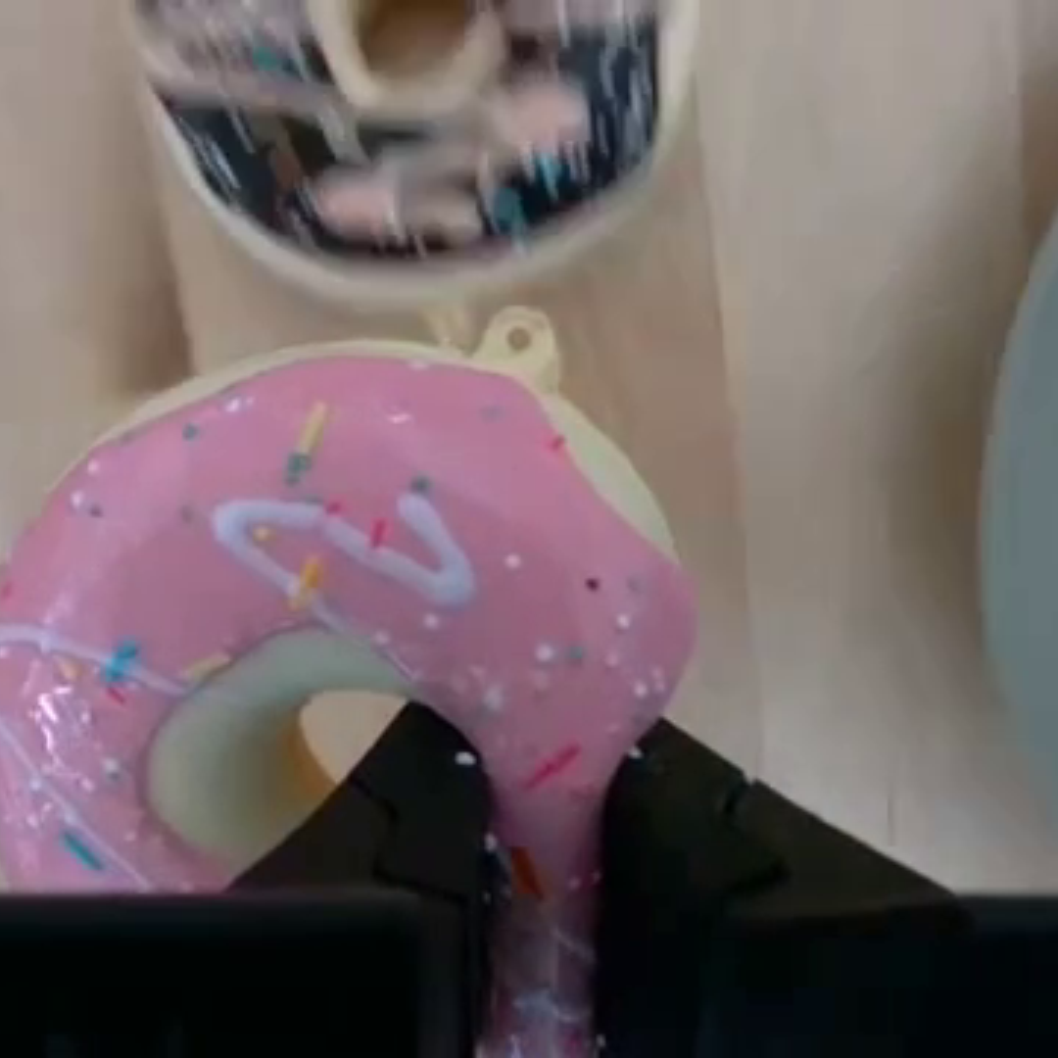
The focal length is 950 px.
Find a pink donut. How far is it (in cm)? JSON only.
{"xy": [354, 524], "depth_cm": 8.6}
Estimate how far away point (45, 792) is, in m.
0.10
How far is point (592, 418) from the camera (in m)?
0.16
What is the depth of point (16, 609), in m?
0.09
